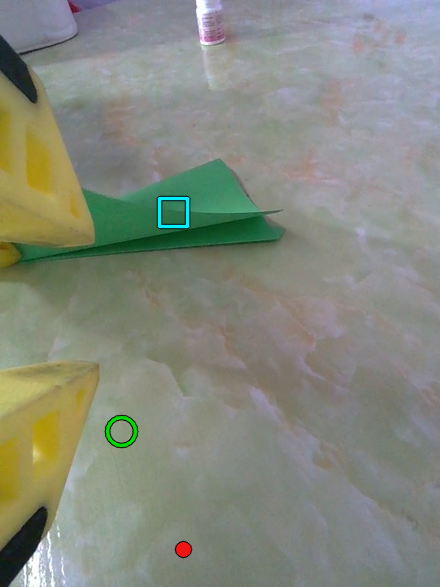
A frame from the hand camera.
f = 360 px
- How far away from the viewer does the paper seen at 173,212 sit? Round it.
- 8 inches, roughly.
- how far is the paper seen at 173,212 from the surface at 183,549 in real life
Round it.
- 6 inches or so.
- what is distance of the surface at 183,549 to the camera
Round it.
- Maybe 5 inches.
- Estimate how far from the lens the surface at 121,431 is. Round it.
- It's roughly 6 inches from the lens.
